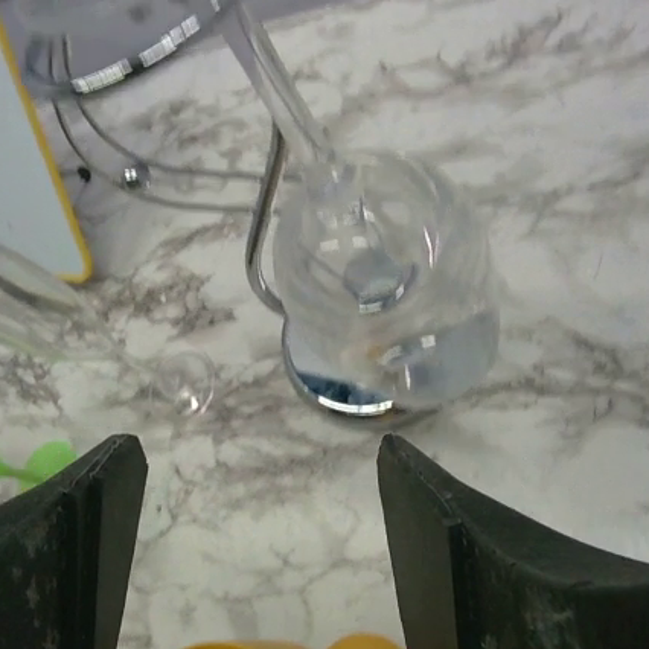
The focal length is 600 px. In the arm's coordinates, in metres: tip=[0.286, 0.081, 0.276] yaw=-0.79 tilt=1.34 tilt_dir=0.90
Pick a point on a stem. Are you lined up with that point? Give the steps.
Stem: at (244, 34)
Spot straight below the gripper: (474, 564)
Error right in the image ≈ -0.009 m
Error up in the image ≈ 0.165 m
Image right, in the arm's axes = (cos(yaw), sin(yaw)) = (cos(-0.79), sin(-0.79)) = (0.704, -0.710)
Image up, in the arm's axes = (-sin(yaw), cos(yaw)) = (0.710, 0.704)
Move = error right × image right + error up × image up = -0.009 × (0.704, -0.710) + 0.165 × (0.710, 0.704) = (0.111, 0.123) m
Target = tip + move = (0.286, 0.081) + (0.111, 0.123) = (0.397, 0.204) m
Distance to move = √(0.111² + 0.123²) = 0.166 m
Lined up (within 0.02 m)? 0.166 ≥ 0.02, so no
